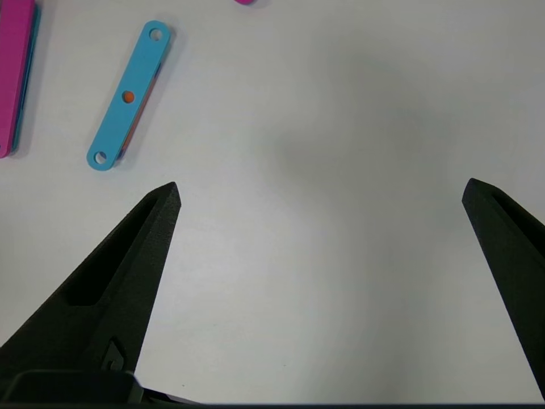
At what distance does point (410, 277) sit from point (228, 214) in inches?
6.31

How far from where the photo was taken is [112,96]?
29.5 centimetres

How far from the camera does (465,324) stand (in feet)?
1.002

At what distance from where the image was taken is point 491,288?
0.303 m

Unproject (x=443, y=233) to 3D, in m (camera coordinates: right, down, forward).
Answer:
(0.143, 0.024, 0.300)

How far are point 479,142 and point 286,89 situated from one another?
16.4cm

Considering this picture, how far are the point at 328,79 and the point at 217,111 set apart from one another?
9.1 centimetres

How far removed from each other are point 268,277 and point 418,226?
0.430 feet

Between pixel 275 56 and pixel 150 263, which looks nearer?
pixel 150 263

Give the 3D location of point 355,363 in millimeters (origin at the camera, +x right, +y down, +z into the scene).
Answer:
(70, 136, 309)

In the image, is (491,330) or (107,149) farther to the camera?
(491,330)

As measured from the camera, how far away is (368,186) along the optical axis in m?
0.298

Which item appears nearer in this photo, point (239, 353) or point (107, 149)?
point (107, 149)

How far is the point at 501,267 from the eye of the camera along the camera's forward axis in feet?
0.324

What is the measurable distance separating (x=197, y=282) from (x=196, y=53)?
181mm

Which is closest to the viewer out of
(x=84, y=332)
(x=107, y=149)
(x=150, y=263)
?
(x=84, y=332)

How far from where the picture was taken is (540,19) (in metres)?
0.289

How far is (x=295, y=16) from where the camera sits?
0.289m

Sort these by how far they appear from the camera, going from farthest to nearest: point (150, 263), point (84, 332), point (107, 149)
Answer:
point (107, 149), point (150, 263), point (84, 332)

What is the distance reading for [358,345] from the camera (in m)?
0.308

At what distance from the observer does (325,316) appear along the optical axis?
306mm

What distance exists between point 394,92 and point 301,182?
10.4cm

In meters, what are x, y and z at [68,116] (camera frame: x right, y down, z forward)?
(-0.158, -0.069, 0.296)
